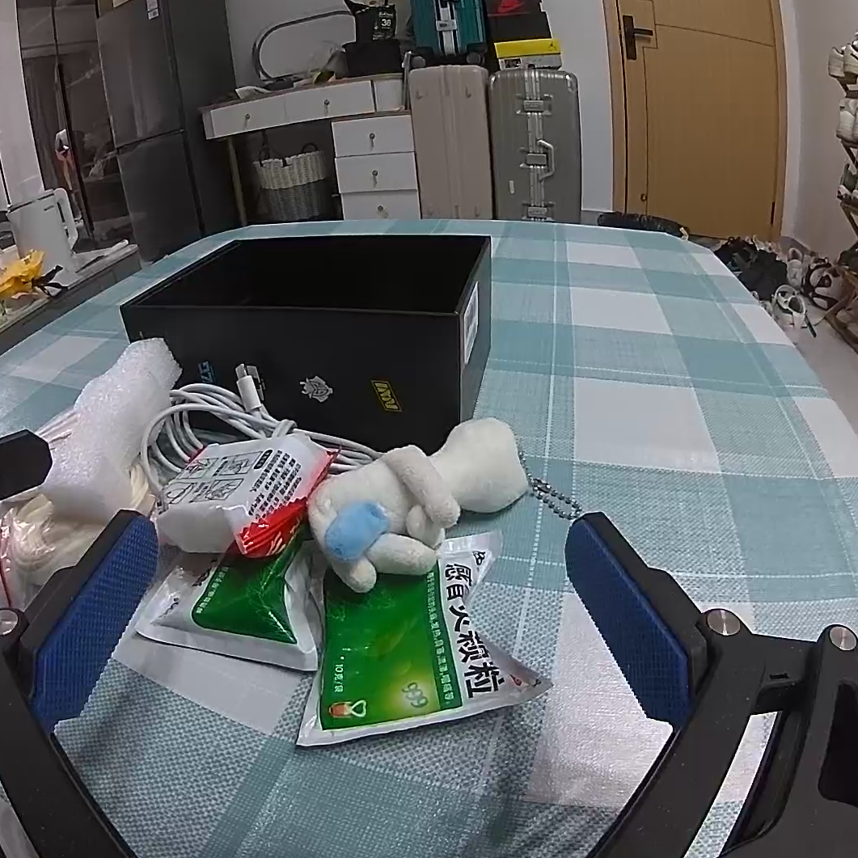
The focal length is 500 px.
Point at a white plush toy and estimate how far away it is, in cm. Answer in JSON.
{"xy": [377, 517], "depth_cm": 15.2}
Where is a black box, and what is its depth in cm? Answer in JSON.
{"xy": [368, 335], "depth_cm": 19.8}
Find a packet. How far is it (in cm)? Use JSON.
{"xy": [408, 660], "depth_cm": 12.5}
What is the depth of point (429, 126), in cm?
173.4
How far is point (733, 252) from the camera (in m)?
1.453
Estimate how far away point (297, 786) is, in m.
0.103
